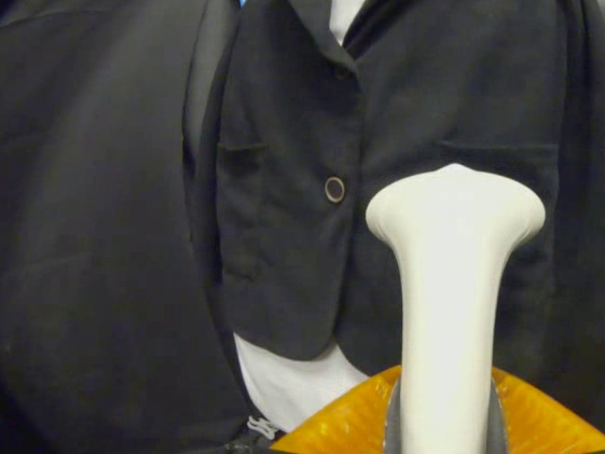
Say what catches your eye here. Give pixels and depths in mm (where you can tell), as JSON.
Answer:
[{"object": "black jacket", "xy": [441, 119], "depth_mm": 259}, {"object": "white garment steamer", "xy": [449, 322]}, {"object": "white shirt hem", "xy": [294, 389], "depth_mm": 354}]

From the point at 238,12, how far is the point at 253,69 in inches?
33.42

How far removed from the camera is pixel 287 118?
33.9 cm

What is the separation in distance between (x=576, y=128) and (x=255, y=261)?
342 mm

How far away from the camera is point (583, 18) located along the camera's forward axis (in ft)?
0.62

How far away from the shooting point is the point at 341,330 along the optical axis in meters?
0.32

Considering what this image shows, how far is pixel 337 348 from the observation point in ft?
1.06

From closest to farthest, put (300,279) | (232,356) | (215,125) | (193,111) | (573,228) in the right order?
1. (573,228)
2. (300,279)
3. (215,125)
4. (193,111)
5. (232,356)

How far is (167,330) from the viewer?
101.0 centimetres

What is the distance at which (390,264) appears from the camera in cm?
29.5

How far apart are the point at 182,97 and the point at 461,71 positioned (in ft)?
3.08

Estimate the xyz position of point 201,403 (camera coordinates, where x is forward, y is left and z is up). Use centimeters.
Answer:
(111.3, 46.7, -71.8)

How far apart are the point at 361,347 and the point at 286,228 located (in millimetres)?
149

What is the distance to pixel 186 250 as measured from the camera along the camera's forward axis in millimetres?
1046

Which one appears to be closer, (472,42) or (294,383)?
(472,42)

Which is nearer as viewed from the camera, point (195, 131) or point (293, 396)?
point (293, 396)

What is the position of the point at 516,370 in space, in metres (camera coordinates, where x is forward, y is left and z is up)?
(0.238, -0.174, -0.150)

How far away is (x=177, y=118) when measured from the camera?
967 millimetres
